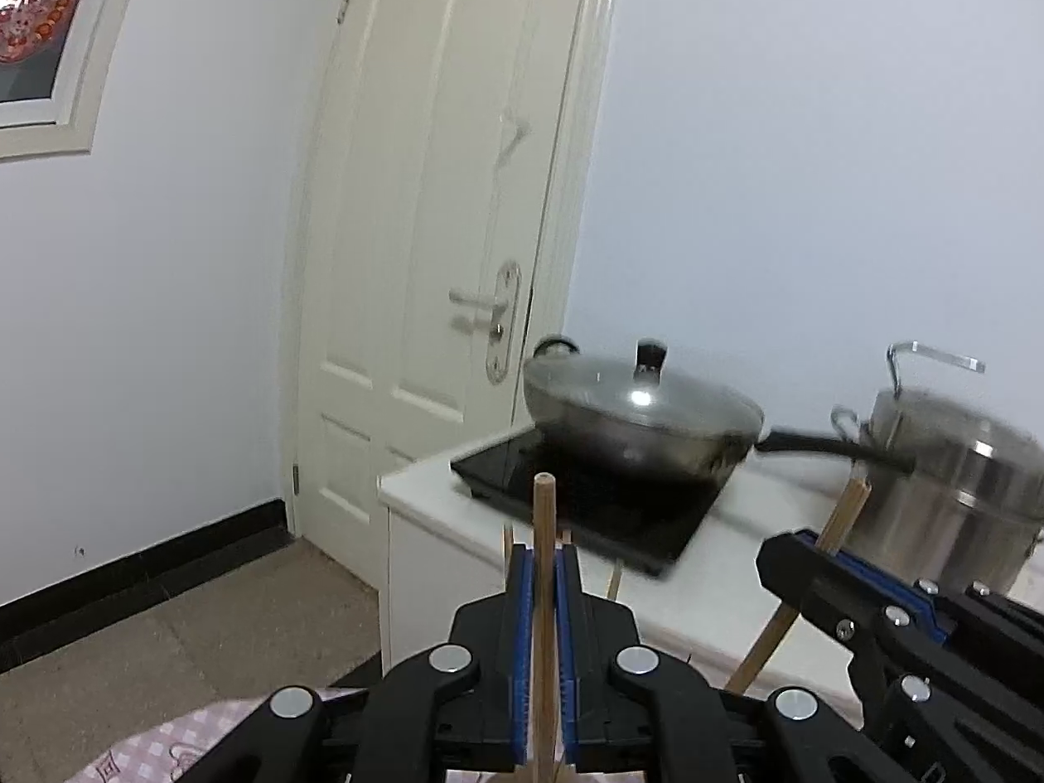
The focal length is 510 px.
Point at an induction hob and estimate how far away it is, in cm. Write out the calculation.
Position in the image: (634, 521)
Edges: (453, 461), (694, 531)
Apparent size = sqrt((694 - 453)^2 + (531 - 461)^2) = 251 px
Actual size: about 28.0 cm
Depth = focal length * actual size / apparent size = 510 * 28.0 / 251 = 56.9 cm
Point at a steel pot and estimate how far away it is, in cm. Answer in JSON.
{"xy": [592, 417], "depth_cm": 53.7}
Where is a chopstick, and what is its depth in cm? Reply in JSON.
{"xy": [851, 502], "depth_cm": 11.7}
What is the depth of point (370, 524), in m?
1.42
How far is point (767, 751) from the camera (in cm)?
6.0
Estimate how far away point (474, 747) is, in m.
0.06
